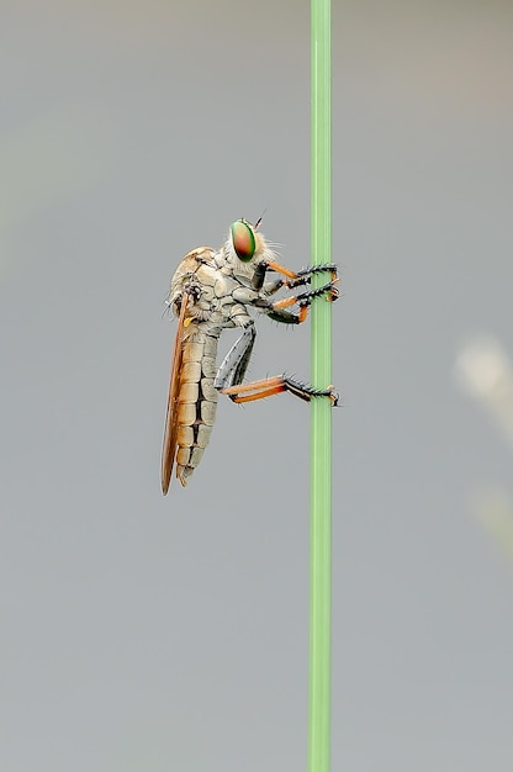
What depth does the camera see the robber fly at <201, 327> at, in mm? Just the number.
106

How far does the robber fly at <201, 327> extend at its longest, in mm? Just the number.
20

